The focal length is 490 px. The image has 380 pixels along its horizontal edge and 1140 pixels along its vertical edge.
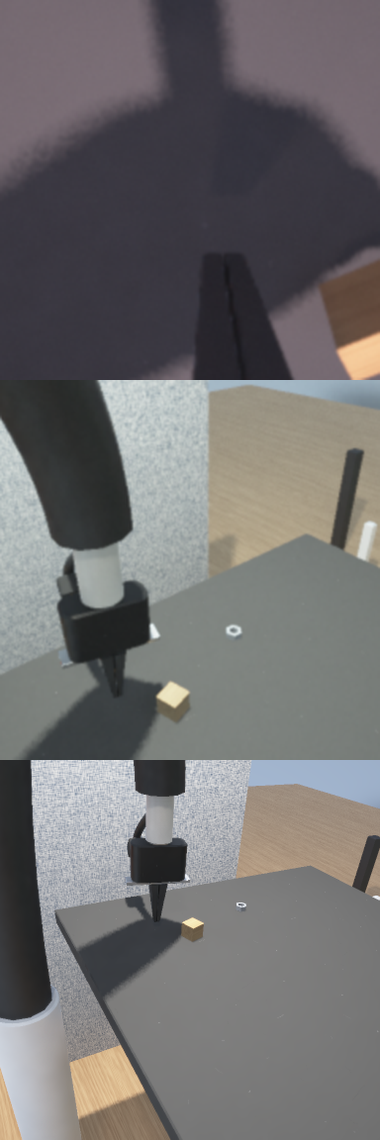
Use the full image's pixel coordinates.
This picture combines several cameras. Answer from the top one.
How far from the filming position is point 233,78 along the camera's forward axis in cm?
11.2

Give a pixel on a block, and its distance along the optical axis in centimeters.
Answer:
[372,319], 14.2 centimeters

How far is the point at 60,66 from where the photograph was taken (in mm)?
107

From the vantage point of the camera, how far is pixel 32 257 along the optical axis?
146 mm

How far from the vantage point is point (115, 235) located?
0.14 metres

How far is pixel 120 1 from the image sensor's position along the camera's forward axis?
99 millimetres

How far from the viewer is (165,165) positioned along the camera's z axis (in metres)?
0.13
